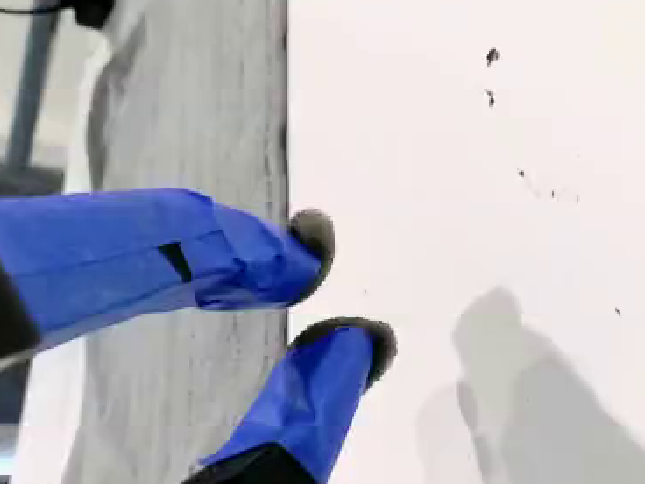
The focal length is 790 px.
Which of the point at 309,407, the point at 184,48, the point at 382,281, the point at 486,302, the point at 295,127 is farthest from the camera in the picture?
the point at 184,48

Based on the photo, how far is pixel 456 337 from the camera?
6.20 inches

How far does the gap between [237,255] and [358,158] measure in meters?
0.10

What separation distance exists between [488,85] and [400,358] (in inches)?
2.47

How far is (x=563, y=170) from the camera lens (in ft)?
0.44

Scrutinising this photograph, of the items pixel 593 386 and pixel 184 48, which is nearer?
pixel 593 386

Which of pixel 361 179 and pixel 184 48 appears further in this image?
pixel 184 48

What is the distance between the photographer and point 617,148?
0.12m

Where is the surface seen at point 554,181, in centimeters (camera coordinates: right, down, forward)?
(4.1, -1.1, 13.5)

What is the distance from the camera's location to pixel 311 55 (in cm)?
24.5

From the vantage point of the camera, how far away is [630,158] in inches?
4.72

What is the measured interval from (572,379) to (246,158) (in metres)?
0.18

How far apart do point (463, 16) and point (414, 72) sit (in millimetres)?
21

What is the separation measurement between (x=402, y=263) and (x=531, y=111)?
0.05 m

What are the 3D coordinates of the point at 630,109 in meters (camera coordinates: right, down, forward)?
(0.048, -0.021, 0.121)

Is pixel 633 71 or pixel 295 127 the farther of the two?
pixel 295 127

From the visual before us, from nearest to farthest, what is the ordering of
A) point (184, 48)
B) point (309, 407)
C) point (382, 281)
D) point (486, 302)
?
point (309, 407)
point (486, 302)
point (382, 281)
point (184, 48)

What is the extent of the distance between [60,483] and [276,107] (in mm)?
394

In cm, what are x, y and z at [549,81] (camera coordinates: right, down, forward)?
(4.1, -2.9, 14.0)

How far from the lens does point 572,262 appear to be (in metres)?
0.13

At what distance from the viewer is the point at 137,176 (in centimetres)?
44.8

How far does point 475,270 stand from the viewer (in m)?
0.15

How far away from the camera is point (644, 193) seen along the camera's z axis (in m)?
0.12
